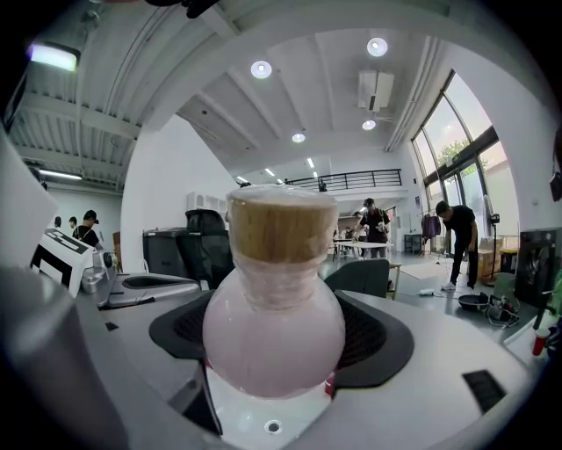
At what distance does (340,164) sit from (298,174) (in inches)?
70.04

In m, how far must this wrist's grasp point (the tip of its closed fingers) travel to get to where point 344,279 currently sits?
0.698

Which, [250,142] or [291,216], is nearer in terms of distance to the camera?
[291,216]

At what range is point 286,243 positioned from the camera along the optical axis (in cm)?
6.5

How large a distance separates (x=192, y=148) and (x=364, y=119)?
534.1 centimetres

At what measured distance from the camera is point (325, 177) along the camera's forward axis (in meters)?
4.947

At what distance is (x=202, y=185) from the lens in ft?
8.124

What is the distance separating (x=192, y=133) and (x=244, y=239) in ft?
10.941

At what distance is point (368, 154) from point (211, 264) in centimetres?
603.4

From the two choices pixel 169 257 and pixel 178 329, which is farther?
pixel 169 257

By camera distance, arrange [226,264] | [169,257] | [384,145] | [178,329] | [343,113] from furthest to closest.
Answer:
[384,145]
[343,113]
[169,257]
[226,264]
[178,329]

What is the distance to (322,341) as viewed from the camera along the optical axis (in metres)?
0.061

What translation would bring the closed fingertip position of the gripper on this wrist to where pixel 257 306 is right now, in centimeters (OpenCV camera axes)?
(-0.7, -0.4, -3.4)

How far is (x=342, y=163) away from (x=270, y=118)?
3.113 metres

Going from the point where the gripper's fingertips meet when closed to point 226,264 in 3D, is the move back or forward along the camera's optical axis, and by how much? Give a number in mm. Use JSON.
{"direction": "forward", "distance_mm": 760}

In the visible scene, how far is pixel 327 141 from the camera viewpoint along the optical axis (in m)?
4.546

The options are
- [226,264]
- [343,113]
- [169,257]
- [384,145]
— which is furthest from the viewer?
[384,145]

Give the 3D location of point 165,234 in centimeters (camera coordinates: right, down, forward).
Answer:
(-106.2, 8.5, 100.6)

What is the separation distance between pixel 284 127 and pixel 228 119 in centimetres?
203.8

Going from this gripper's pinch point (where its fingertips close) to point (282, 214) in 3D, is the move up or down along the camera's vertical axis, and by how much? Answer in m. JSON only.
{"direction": "up", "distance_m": 0.058}

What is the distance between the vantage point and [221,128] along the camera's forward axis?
154.78 inches

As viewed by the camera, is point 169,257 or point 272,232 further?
point 169,257

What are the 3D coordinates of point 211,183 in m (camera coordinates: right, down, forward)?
(-1.521, -0.926, 2.673)

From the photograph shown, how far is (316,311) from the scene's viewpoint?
0.238 ft

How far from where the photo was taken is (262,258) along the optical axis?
0.067 meters

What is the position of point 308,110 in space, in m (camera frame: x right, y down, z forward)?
(0.943, -3.781, 3.516)

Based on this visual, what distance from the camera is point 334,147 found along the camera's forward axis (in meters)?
4.534
